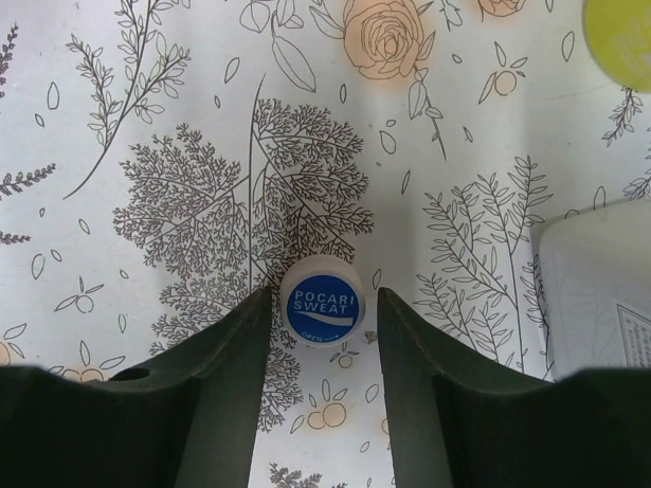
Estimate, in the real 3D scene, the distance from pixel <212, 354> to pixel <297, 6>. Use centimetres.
Approximately 10.9cm.
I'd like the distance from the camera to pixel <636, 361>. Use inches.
Approximately 4.4in.
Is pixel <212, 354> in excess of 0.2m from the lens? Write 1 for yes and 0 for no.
0
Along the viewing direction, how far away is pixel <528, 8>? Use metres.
Approximately 0.134m.
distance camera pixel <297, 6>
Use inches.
Approximately 5.2in.
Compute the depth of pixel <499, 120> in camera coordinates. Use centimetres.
Approximately 14.2cm.
